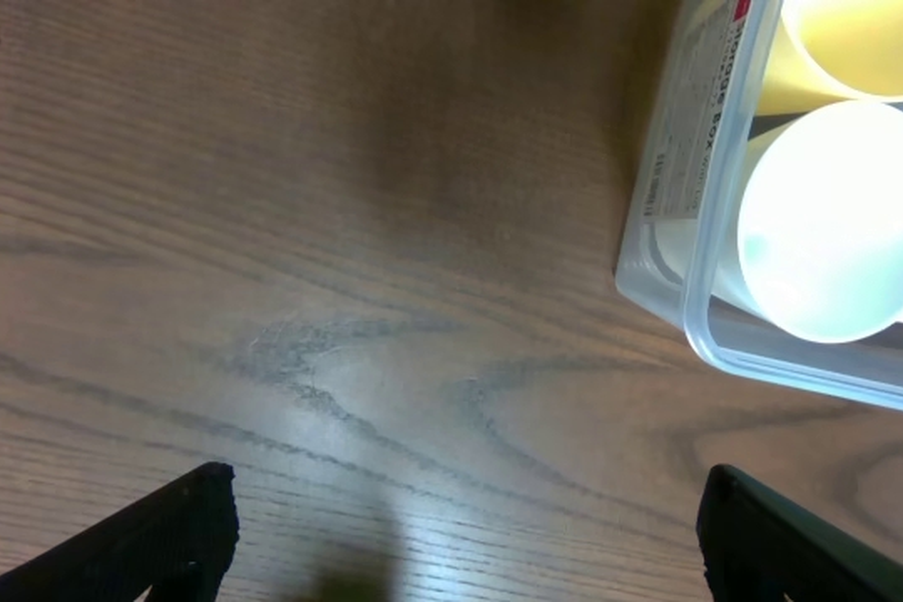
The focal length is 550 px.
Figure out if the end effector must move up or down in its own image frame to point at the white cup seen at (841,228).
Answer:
up
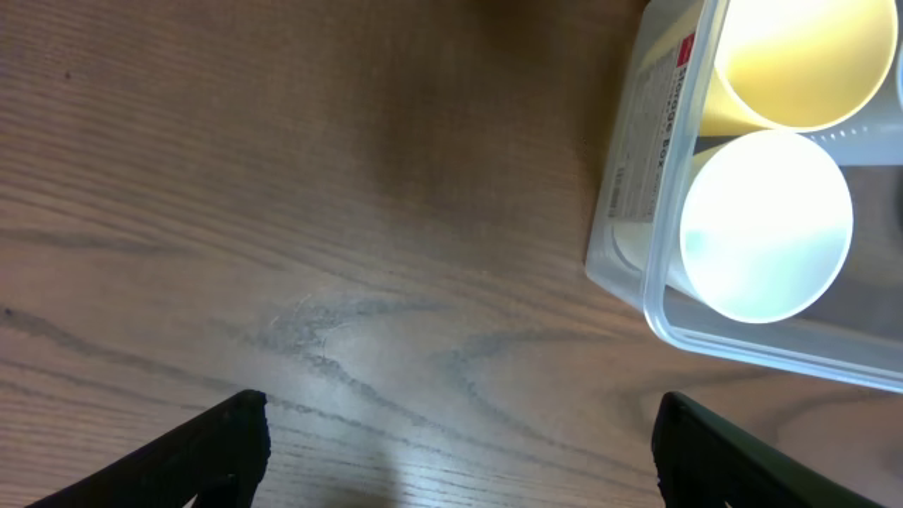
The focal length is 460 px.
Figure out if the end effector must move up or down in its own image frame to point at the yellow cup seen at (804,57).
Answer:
up
